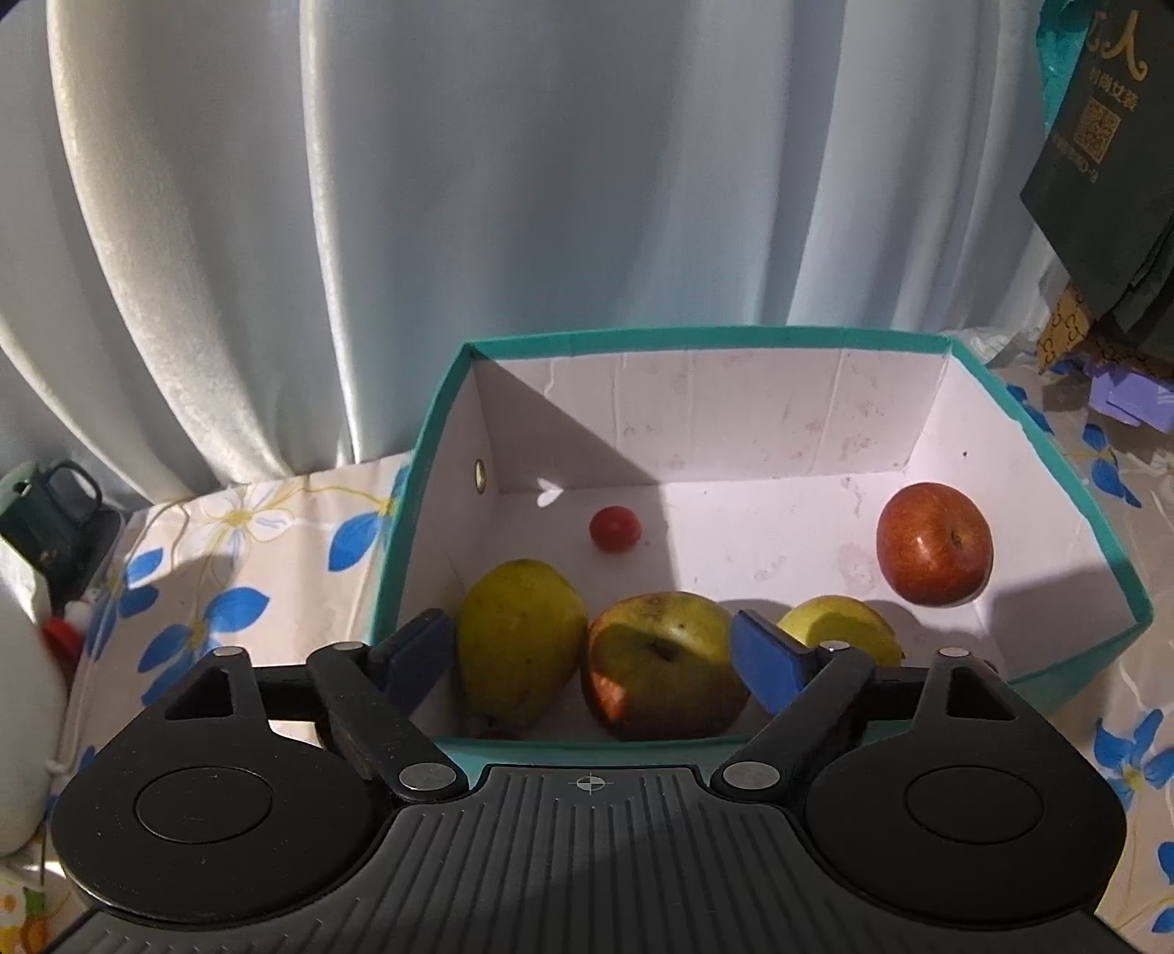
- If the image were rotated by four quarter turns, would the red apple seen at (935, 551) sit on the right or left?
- right
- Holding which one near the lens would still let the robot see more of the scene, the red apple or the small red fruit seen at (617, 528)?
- the small red fruit
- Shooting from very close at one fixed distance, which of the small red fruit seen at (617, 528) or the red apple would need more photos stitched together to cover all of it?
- the red apple
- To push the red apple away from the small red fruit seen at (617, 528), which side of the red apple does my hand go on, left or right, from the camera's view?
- left
